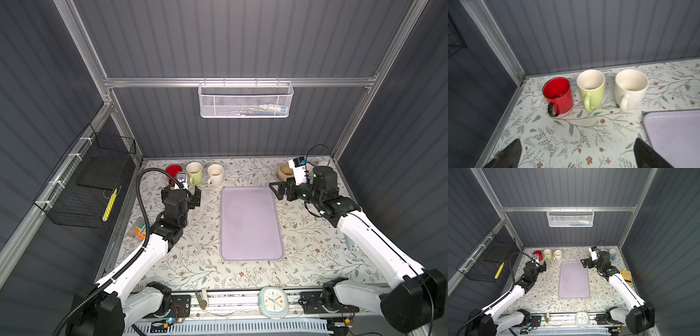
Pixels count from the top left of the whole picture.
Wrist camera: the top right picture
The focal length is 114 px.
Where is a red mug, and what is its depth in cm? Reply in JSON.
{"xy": [561, 98], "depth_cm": 32.6}
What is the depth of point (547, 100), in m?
0.336
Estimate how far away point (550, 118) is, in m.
0.380
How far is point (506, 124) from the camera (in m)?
0.392
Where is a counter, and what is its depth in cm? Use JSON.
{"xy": [590, 136], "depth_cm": 31.9}
